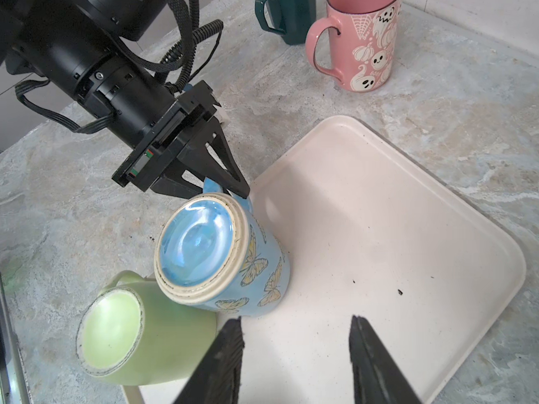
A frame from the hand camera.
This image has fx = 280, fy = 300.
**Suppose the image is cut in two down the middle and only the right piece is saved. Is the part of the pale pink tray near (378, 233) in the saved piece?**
yes

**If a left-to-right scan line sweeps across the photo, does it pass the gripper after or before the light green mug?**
after

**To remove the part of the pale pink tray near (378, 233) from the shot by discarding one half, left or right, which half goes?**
right

